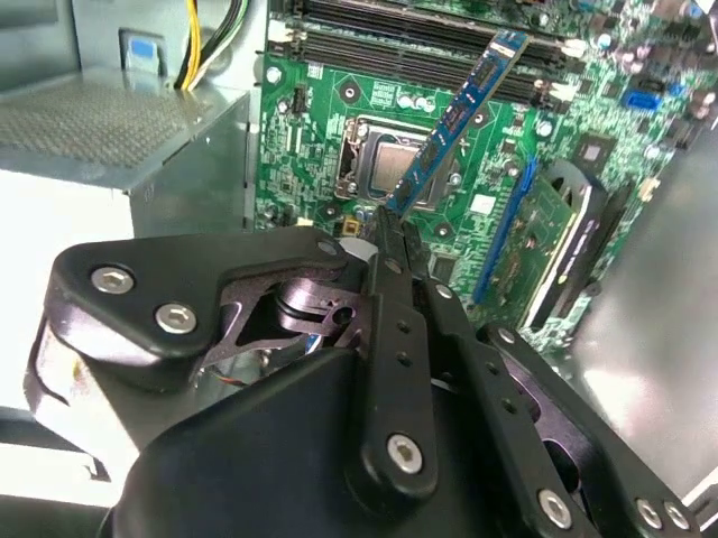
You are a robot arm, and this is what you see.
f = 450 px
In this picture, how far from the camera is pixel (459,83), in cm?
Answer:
About 24.5 centimetres
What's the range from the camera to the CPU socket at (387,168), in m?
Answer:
About 0.269 metres
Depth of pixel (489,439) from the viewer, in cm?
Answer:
About 7.8 centimetres
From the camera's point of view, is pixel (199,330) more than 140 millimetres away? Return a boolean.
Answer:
False
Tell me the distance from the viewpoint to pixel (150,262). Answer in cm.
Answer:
About 8.1 centimetres
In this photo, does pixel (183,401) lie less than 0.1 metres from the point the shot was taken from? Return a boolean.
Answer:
True
